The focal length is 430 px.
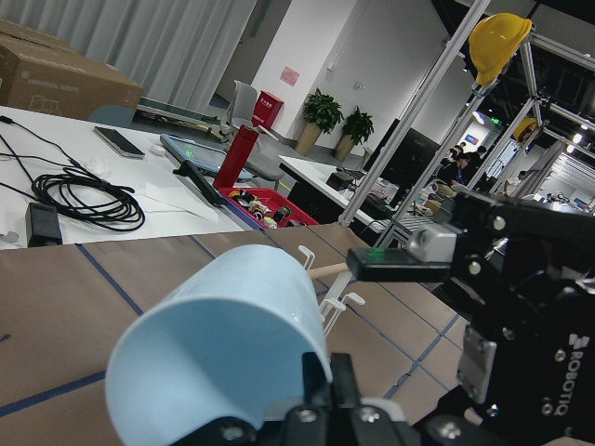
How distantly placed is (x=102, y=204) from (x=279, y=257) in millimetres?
844

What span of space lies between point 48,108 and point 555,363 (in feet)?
10.011

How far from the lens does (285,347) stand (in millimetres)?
197

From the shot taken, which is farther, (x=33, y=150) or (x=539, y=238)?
(x=33, y=150)

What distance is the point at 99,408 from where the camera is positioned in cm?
44.8

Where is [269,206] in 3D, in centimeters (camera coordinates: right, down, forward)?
(-10.1, -6.0, 141.7)

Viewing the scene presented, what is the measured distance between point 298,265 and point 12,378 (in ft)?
1.258

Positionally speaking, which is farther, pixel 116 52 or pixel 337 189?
pixel 116 52

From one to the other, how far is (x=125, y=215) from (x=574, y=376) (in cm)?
91.7

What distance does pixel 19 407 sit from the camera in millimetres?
406

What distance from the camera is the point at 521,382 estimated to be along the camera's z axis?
18.7 centimetres

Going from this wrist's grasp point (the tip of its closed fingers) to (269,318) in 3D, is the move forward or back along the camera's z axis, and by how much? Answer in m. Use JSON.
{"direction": "forward", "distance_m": 0.043}

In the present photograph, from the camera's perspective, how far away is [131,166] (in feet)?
3.947

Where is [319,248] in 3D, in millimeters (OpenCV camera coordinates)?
(53, 64, 1169)

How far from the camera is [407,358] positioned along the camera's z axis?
88.9 cm

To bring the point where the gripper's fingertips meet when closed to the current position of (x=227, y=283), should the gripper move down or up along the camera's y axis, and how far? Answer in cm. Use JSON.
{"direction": "up", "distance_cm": 3.8}

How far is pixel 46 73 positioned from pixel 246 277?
2909 mm

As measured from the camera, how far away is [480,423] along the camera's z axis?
8.10 inches

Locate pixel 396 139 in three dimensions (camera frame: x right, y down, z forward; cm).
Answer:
(29.7, -26.2, 132.7)

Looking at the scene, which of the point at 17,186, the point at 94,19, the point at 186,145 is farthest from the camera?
the point at 94,19

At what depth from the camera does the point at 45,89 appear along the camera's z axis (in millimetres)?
2556

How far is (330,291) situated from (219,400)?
0.536m

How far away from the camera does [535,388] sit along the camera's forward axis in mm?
188

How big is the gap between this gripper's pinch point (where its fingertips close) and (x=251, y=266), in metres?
0.053

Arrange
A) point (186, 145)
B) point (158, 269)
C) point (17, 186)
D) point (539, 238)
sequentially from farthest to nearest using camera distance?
point (186, 145), point (17, 186), point (158, 269), point (539, 238)

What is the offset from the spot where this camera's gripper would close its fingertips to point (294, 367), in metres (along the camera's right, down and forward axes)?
(-0.015, 0.005, 0.028)

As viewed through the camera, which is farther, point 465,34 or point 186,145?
point 186,145
